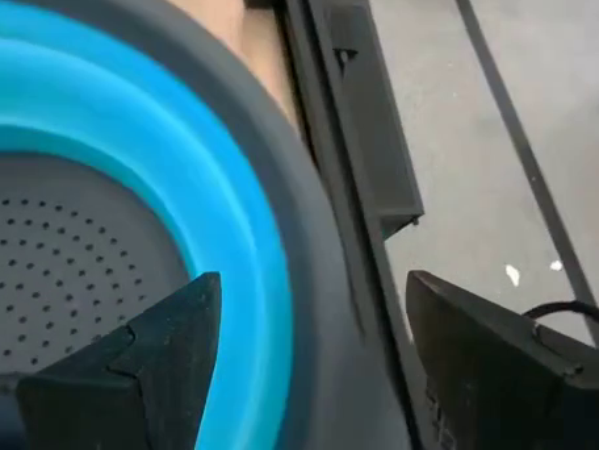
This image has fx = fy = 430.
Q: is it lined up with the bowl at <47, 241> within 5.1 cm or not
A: no
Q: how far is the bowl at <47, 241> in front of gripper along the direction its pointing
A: Approximately 6.9 cm.
